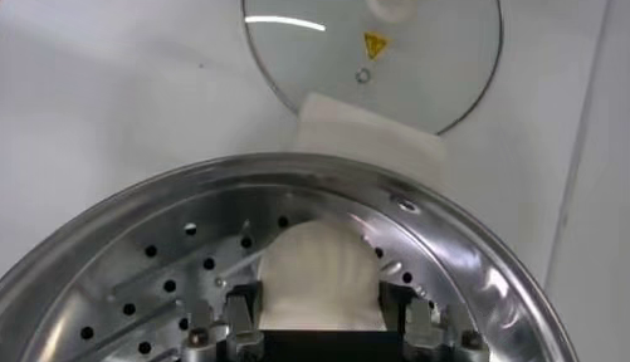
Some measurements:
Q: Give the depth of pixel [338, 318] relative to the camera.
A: about 226mm
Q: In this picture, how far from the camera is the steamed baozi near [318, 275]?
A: about 234mm
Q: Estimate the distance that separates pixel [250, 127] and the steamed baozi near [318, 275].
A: about 208mm
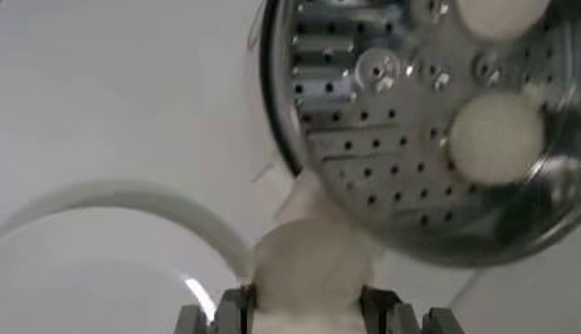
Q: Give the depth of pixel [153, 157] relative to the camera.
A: about 454mm
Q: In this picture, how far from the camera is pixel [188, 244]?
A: about 446mm
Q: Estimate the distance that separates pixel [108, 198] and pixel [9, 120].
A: about 118mm
